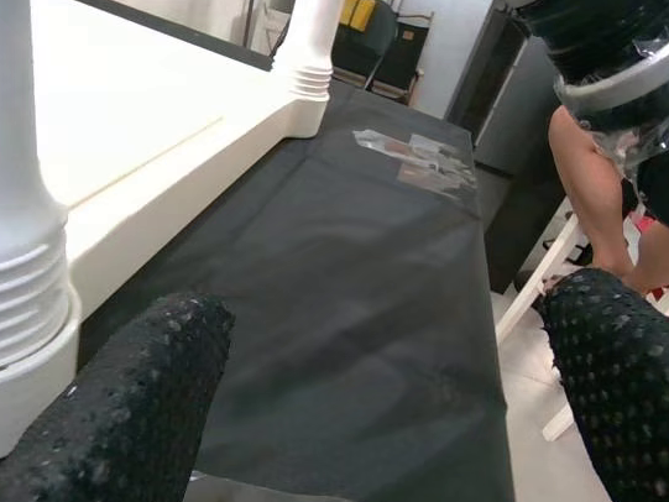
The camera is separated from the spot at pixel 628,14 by 6.7 inches.
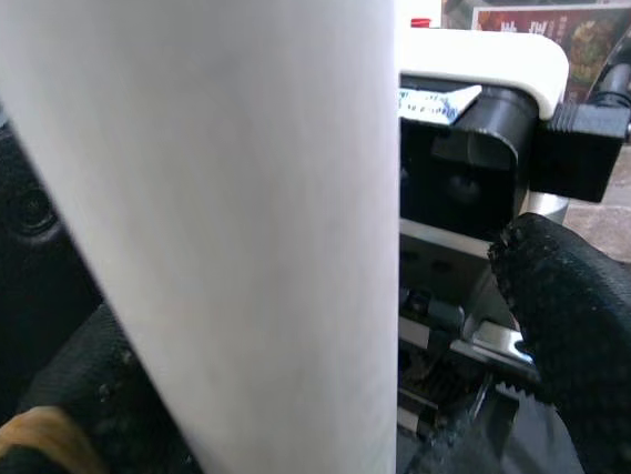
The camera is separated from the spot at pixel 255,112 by 1.8 inches.
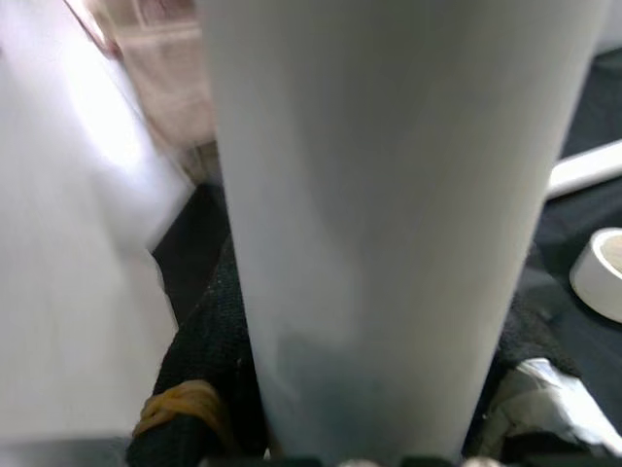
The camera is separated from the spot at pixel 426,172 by 1.7 inches.
